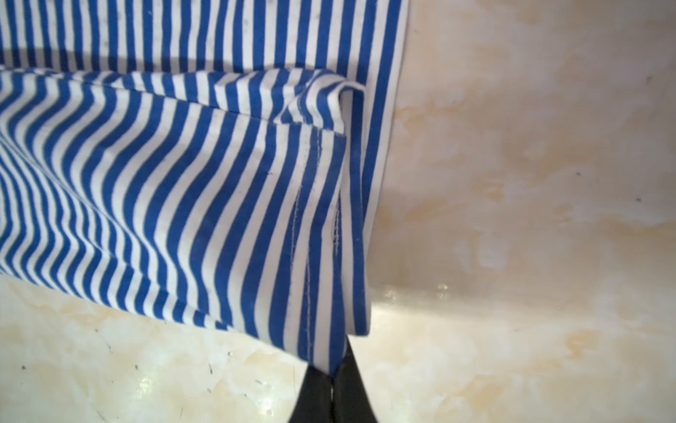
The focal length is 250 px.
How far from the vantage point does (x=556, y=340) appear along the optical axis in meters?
0.116

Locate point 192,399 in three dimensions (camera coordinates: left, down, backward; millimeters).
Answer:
(88, 106, -150)

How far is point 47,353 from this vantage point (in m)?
0.157

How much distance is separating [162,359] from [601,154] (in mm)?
238

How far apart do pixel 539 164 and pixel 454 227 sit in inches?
1.59

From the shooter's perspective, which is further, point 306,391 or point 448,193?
point 448,193

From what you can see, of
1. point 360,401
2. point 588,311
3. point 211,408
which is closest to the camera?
point 360,401

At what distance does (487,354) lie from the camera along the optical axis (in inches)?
4.79

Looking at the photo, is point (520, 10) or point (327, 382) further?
point (520, 10)

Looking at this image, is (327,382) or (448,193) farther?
(448,193)

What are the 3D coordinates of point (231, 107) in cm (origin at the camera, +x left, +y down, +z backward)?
(4.5, -4.1, -10.2)

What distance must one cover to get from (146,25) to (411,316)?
17.0 centimetres

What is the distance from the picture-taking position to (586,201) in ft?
0.338

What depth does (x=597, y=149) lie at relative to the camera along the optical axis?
0.323 feet

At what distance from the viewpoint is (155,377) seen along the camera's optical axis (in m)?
0.150

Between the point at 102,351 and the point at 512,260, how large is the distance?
0.235 metres

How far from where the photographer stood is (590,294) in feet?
0.362

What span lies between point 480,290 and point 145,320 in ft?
0.595

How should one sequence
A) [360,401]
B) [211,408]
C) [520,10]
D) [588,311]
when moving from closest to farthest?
[360,401] < [520,10] < [588,311] < [211,408]

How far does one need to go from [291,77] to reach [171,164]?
0.062 metres

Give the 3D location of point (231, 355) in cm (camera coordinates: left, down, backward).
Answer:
(6.0, 7.6, -14.0)

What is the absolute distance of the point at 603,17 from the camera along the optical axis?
90mm

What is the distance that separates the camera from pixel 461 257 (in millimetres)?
114
